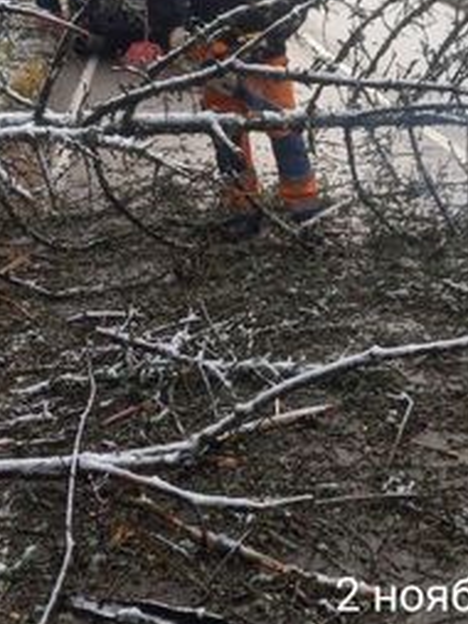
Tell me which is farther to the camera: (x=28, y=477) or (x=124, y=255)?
(x=124, y=255)

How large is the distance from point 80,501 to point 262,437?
27.0 inches

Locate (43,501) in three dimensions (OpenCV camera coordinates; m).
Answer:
(-0.62, 0.60, 3.06)

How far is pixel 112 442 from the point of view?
331 cm

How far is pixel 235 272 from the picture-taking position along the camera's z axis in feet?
15.4

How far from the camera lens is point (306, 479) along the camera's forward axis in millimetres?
3075

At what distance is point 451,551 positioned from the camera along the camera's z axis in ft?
8.93

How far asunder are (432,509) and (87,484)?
44.3 inches

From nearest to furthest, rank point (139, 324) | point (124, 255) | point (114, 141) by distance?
point (114, 141), point (139, 324), point (124, 255)

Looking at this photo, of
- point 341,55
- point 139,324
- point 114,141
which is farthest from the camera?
point 139,324

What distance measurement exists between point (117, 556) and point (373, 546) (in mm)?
769

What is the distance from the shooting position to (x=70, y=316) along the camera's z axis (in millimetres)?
4214

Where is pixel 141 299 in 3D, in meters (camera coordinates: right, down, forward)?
(-0.46, -0.08, 4.47)

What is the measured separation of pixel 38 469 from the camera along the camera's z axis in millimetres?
2822

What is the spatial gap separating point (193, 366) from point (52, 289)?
137cm

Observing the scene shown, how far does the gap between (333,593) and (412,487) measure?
1.77 feet

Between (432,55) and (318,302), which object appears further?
(318,302)

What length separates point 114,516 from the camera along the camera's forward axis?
9.68 ft

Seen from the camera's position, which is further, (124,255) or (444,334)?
(124,255)

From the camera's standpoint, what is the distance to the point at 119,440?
3.32 m

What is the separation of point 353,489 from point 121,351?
131 cm

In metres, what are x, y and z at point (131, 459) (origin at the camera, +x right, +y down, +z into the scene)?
(-0.32, 0.44, 2.89)

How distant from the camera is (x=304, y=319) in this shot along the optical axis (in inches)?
163
